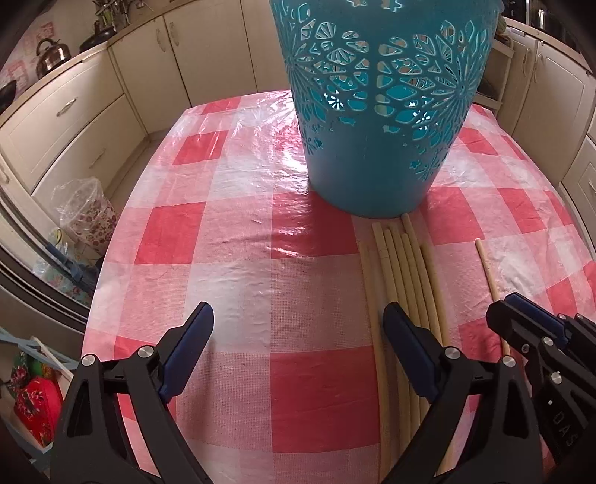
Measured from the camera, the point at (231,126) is 238 mm away.
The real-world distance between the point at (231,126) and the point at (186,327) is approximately 231 mm.
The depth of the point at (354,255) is 138 mm.
